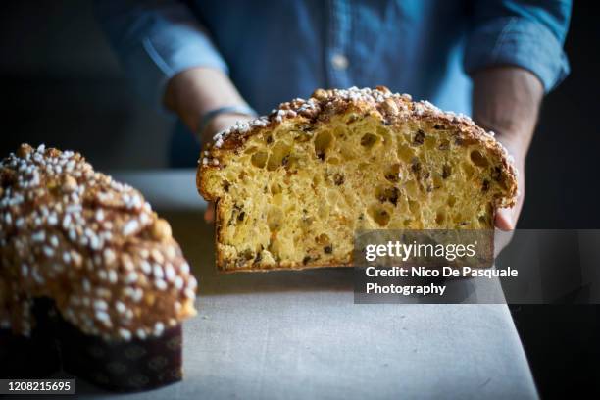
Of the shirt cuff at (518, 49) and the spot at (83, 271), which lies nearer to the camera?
The spot at (83, 271).
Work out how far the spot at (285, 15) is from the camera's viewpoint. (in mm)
1223 millimetres.
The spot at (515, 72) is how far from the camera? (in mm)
1185 millimetres.
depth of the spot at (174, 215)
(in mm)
1170 millimetres.
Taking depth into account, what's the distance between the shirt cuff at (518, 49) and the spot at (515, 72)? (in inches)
1.0 inches.
